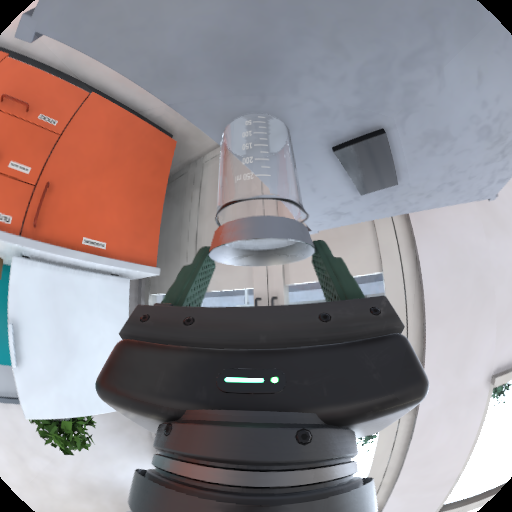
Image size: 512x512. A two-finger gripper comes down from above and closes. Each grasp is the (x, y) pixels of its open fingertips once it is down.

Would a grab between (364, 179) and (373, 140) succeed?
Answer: No

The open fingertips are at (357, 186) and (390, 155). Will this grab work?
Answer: No

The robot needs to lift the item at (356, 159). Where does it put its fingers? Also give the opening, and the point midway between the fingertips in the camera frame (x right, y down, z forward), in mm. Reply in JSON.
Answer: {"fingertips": [[341, 176], [400, 157]], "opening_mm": 85, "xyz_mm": [147, -115, 215]}

